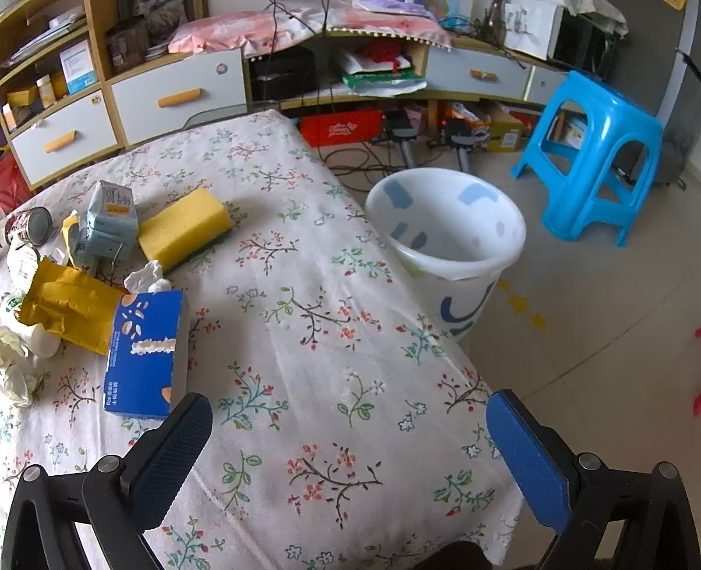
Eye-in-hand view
Estimate the camera's range to the white wastebasket @ (446, 245).

Roughly 439 millimeters

If you measured straight from the white wastebasket @ (446, 245) to the blue biscuit box @ (145, 350) with a ruler, what would you get?

Roughly 411 millimeters

Can you tell me whether point (583, 388) or point (489, 447) is closer to the camera?

Point (489, 447)

Tell me the distance from the camera to the blue biscuit box @ (145, 350).

Roughly 173 millimeters

In this picture, how far from the camera is point (289, 327)?

Roughly 220 millimeters

How much larger is the depth of point (454, 291) than that of point (328, 322)?

Roughly 76 millimeters

Between point (219, 330) and point (489, 447), how far is it?

Roughly 215 millimeters

